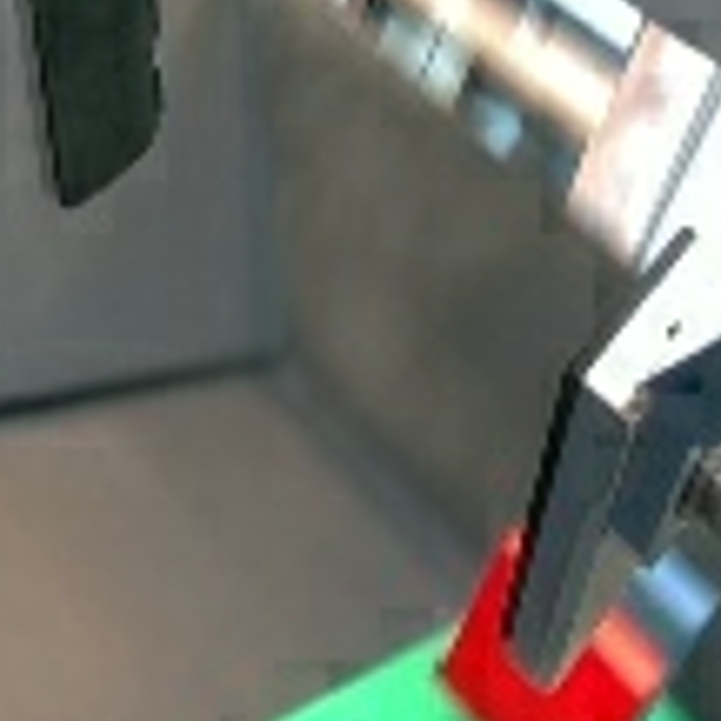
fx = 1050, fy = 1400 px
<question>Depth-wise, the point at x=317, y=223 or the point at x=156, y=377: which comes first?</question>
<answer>Depth-wise, of the point at x=317, y=223 and the point at x=156, y=377, the nearer is the point at x=156, y=377.</answer>
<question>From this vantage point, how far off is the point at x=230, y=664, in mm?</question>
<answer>From the viewpoint of this photo, the point at x=230, y=664 is 427 mm away.</answer>
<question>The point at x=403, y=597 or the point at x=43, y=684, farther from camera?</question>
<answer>Of the point at x=403, y=597 and the point at x=43, y=684, the one farther from the camera is the point at x=403, y=597.</answer>
